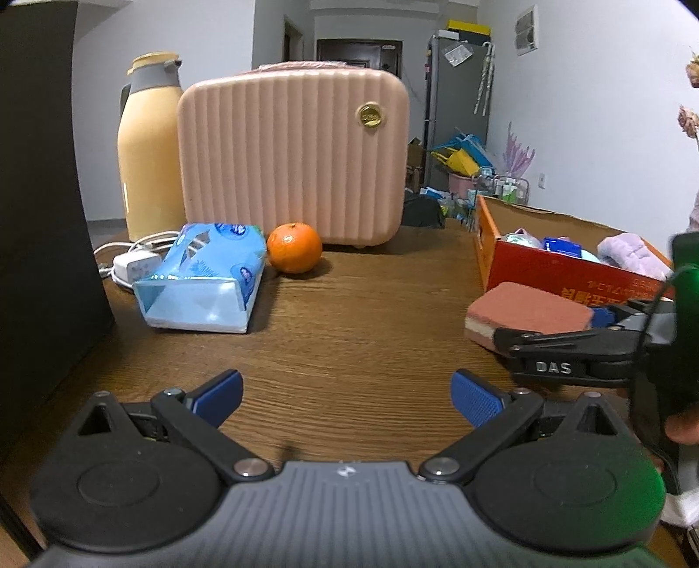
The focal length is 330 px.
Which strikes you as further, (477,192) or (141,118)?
(477,192)

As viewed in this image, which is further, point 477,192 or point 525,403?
point 477,192

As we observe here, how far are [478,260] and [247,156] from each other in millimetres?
328

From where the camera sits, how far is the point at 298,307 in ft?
1.021

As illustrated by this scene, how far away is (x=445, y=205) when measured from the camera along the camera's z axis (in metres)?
2.533

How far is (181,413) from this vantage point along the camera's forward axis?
79 millimetres

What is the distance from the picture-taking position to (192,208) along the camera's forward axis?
40.4cm

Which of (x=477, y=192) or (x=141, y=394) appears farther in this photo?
(x=477, y=192)

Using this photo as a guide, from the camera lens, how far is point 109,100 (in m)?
2.100

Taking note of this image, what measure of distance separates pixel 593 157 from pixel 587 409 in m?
1.519

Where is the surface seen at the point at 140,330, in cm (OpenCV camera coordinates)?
(-19.7, 3.7, 26.5)

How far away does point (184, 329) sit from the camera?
26.6cm

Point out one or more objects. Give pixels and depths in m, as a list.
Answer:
- light blue tissue pack (202, 275): 0.245 m
- brown wooden tabletop (358, 315): 0.305 m
- ribbed pink case (292, 157): 0.366 m
- round orange fruit (293, 247): 0.345 m

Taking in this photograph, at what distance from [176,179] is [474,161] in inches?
92.11

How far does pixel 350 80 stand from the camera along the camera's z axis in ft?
1.035

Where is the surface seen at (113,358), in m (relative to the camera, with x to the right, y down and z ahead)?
(-0.205, 0.058, 0.228)

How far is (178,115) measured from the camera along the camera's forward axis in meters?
0.338

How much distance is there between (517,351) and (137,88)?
0.572m
